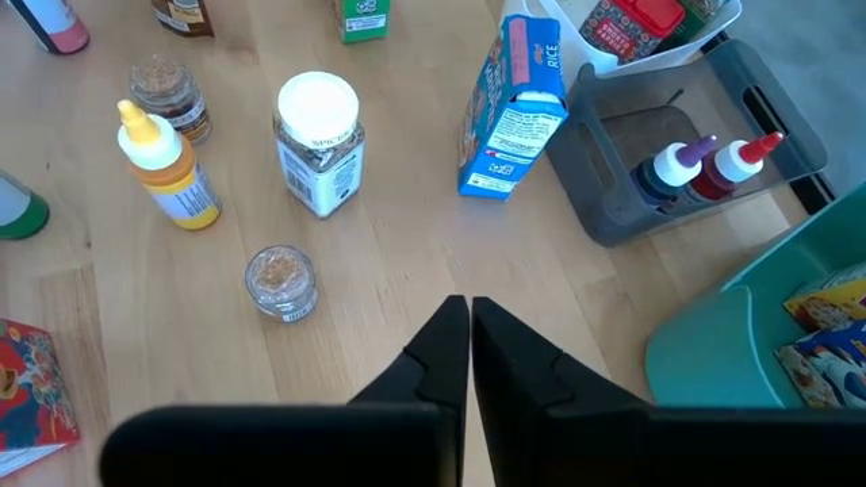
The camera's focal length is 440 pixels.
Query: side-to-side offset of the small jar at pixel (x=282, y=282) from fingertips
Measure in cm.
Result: left by 10 centimetres
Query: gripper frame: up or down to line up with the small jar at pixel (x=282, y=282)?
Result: down
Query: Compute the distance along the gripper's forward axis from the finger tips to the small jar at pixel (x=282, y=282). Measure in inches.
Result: 5 inches
